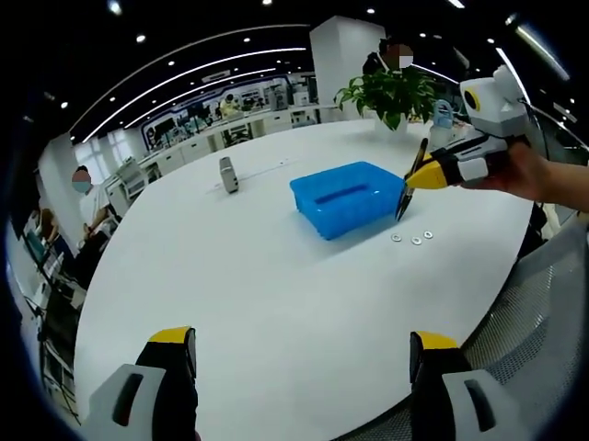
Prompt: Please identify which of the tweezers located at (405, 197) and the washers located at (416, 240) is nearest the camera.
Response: the tweezers

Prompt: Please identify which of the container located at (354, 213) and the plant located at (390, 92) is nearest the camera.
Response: the container

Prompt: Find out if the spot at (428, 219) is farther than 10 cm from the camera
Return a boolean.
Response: true

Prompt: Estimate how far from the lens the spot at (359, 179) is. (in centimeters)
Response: about 37.6 cm

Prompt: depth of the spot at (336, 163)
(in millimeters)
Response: about 501 mm

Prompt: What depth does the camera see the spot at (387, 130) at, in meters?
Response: about 0.627 m

